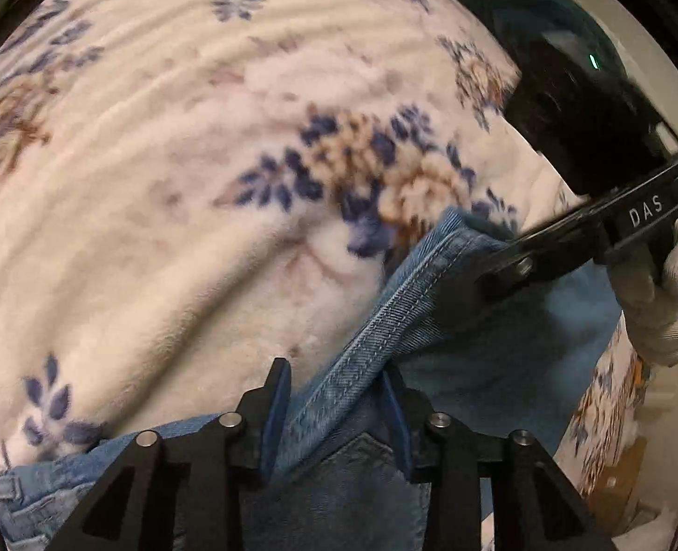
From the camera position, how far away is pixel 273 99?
146mm

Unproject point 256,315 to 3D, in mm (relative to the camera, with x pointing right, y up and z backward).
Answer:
(-36, -17, -119)

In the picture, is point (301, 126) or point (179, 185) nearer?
point (179, 185)

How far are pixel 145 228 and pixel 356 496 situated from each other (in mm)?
160

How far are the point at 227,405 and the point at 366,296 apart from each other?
84mm

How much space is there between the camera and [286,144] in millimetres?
143

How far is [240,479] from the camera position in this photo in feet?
0.198

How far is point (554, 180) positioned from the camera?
31.8 centimetres

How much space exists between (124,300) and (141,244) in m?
0.026

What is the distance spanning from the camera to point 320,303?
0.131 metres

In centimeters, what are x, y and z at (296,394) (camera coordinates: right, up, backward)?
(-1.8, -5.0, -11.1)

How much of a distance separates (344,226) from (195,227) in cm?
7.4

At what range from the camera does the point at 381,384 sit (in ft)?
0.345

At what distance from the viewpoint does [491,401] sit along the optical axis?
14.7cm

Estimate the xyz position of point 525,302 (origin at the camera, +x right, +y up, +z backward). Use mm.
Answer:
(130, -17, -167)

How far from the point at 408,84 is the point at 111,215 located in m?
0.248

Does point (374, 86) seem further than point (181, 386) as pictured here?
Yes

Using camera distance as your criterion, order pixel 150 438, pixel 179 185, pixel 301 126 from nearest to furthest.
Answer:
pixel 150 438, pixel 179 185, pixel 301 126

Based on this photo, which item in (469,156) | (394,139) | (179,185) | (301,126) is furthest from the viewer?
(469,156)

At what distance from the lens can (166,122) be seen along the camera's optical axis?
0.385 feet

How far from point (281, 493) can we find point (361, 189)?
161mm

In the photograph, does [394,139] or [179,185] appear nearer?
[179,185]

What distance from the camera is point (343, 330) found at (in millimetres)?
133
